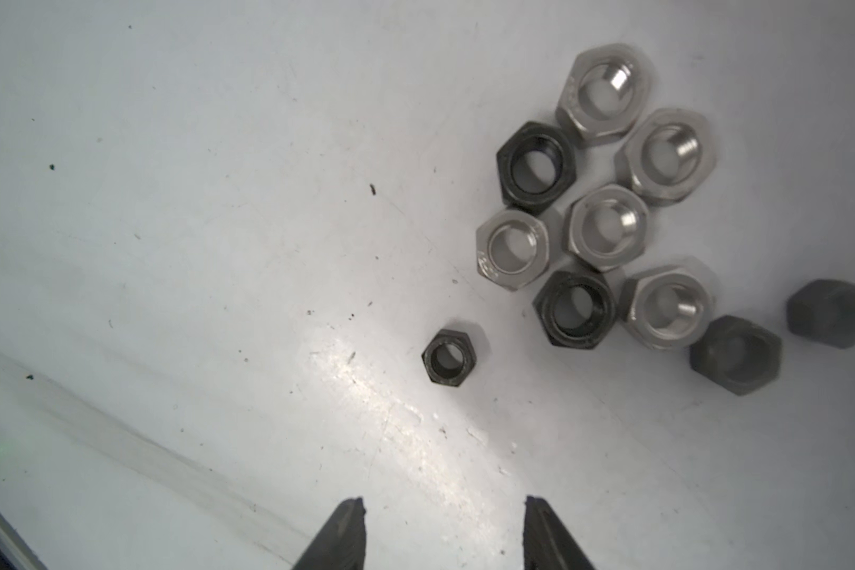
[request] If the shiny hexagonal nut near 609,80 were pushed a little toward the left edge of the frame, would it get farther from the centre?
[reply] No.
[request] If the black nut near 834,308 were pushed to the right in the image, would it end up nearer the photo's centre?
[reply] No.
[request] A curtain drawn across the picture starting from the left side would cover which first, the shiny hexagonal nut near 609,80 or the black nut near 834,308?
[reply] The shiny hexagonal nut.
